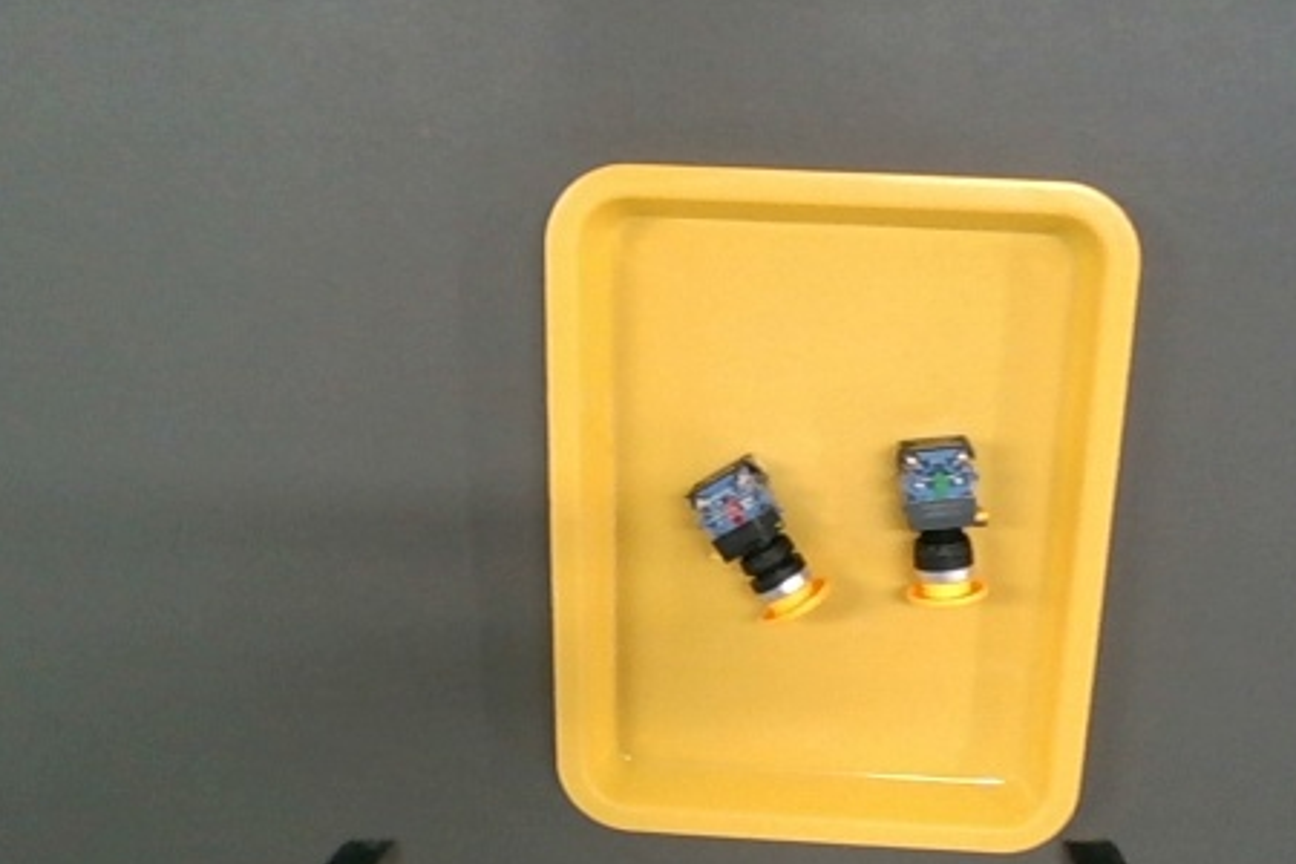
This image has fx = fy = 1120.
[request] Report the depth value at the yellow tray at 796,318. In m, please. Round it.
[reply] about 0.53 m
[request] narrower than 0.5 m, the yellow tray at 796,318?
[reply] yes
